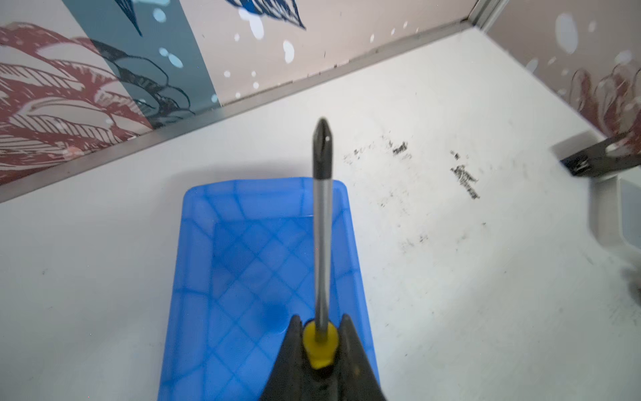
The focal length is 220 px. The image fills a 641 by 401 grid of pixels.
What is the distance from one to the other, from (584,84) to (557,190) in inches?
10.40

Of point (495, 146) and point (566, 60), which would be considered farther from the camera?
point (566, 60)

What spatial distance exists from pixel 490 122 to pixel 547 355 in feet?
0.932

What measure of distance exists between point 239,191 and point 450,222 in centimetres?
23.7

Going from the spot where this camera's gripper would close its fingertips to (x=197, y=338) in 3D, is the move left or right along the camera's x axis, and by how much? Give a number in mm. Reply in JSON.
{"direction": "left", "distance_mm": 91}

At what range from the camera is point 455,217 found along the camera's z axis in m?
0.270

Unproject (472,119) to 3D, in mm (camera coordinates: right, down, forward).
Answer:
(234, -109, 342)

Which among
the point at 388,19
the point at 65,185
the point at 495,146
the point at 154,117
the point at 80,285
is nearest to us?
the point at 80,285

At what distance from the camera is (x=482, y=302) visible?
0.764 ft

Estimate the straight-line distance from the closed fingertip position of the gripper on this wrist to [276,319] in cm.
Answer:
12.3

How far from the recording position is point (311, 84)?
337 millimetres

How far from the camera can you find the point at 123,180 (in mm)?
236

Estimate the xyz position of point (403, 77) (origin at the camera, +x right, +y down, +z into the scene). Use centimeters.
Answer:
(13.6, -17.8, 36.0)

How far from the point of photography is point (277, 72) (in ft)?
1.093

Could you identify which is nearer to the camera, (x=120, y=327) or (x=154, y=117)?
(x=120, y=327)

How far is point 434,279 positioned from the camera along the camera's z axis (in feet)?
0.775

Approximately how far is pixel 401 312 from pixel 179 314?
0.622ft

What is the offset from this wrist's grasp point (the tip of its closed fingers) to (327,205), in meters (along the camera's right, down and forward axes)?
(0.002, -0.048, -0.038)

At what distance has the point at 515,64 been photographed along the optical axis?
413 millimetres

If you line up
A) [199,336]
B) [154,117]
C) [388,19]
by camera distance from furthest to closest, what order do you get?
[388,19] > [154,117] > [199,336]

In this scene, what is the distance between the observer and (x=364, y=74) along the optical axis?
1.154 ft

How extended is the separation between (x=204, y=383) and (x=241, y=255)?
0.094 metres

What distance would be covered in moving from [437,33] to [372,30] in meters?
0.164

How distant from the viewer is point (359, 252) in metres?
0.238

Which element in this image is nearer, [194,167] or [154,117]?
[194,167]

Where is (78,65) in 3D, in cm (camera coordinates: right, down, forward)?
(-22.4, -11.4, 20.9)

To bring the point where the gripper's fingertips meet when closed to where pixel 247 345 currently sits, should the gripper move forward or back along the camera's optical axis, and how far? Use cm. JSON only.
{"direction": "forward", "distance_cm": 9.4}
